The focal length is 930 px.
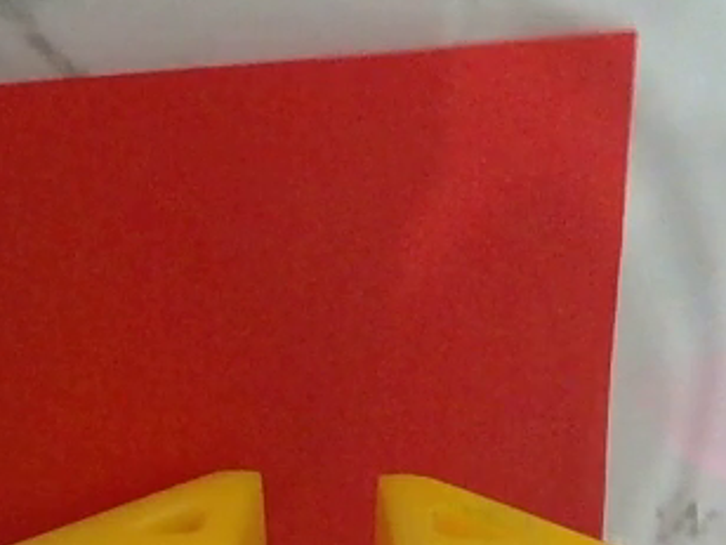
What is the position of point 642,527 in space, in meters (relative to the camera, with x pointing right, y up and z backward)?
(0.046, -0.042, -0.157)

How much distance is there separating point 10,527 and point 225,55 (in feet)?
0.15

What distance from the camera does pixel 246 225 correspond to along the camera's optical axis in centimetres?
8.7

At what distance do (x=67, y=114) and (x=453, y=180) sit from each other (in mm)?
48

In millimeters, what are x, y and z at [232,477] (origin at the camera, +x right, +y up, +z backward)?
(-12, -19, -87)

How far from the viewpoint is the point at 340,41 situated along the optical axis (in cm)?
9.2

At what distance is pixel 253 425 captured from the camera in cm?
9.3

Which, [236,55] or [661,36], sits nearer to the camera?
[236,55]

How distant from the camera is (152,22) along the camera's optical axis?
7.8cm

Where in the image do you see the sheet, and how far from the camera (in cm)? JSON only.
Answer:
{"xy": [246, 263], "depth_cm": 8.8}

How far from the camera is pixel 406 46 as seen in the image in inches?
3.89

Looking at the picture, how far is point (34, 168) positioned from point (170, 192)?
0.51 inches

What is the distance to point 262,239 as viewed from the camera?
89 millimetres

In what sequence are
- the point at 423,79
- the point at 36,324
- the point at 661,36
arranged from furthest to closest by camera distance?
the point at 661,36 > the point at 423,79 > the point at 36,324

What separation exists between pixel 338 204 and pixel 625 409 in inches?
2.83

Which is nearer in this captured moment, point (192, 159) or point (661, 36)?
point (192, 159)

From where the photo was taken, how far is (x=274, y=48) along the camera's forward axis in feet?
0.29

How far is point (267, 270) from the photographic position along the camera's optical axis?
9.0 centimetres
